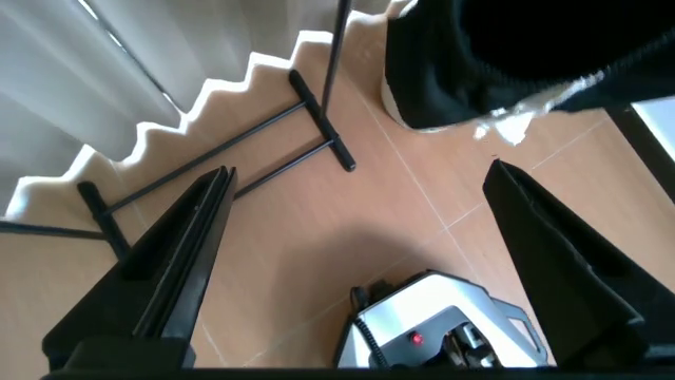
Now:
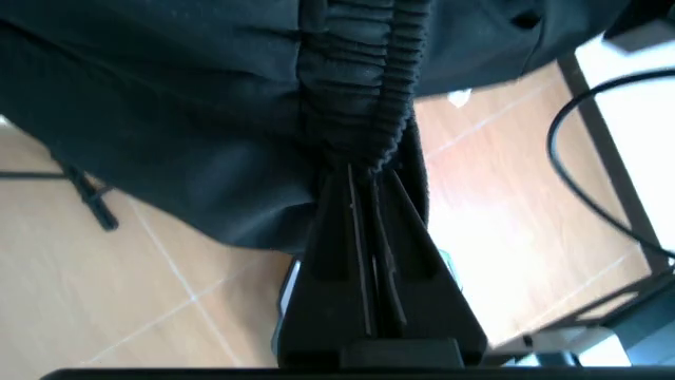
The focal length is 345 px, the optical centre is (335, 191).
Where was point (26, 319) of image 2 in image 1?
out of view
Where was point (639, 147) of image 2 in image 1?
out of view
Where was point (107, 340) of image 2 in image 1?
out of view
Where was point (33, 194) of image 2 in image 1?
[70, 257]
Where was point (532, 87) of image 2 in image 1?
[577, 129]
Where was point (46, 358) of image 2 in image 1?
out of view
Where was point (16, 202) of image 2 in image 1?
[53, 266]
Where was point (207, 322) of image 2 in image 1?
out of view
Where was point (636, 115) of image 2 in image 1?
out of view
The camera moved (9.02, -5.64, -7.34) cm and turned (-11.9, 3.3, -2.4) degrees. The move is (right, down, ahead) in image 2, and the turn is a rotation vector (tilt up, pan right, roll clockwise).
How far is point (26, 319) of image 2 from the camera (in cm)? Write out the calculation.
Same point in image 1: out of view, so can't triangulate
Depth by eye ≈ 108.8 cm
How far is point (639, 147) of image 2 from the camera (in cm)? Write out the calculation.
Same point in image 1: out of view, so can't triangulate
Depth by eye ≈ 131.2 cm
